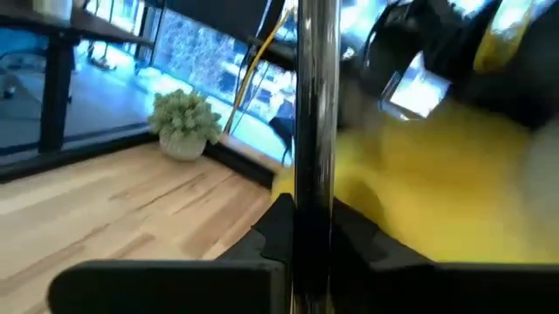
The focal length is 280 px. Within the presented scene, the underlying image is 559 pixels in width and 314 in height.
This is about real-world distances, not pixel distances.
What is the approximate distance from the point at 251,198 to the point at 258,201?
14mm

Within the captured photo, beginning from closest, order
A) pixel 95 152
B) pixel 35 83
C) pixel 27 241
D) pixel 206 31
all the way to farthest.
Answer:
pixel 27 241, pixel 95 152, pixel 35 83, pixel 206 31

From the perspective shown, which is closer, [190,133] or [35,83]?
[190,133]

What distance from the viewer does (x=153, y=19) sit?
139.15 inches

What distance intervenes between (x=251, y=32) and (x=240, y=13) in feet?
0.773

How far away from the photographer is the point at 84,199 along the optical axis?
0.413 metres

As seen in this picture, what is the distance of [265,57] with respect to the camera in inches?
40.76

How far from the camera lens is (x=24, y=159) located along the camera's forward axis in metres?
0.419

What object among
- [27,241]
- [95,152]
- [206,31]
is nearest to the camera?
[27,241]

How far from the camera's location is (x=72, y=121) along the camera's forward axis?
6.805ft

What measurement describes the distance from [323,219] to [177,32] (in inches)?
157.86

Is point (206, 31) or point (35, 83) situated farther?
point (206, 31)

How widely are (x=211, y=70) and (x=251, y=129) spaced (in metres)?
1.093

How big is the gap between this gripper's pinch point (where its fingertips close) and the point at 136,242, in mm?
356

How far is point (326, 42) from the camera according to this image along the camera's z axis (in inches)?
2.87

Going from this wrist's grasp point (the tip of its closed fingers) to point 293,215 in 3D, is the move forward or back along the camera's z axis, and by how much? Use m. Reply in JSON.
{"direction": "back", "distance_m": 0.026}

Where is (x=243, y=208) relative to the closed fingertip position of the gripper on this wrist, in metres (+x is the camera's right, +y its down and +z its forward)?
(-0.087, 0.074, 0.446)

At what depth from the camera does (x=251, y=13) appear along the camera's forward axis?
3110 millimetres

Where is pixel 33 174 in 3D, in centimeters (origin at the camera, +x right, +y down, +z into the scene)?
(-36.9, 2.0, 41.5)

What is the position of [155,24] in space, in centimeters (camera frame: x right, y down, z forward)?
(-159.7, -171.9, 354.8)

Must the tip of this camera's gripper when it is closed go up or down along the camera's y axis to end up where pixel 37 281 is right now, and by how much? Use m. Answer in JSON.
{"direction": "down", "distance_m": 0.107}

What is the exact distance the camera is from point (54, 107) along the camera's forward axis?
3.960 ft

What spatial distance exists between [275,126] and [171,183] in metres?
1.633

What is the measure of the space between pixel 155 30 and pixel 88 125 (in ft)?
6.607

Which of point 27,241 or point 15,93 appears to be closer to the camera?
point 27,241

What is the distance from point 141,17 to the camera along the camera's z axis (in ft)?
11.621

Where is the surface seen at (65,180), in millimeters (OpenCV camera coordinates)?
(-333, 31, 430)
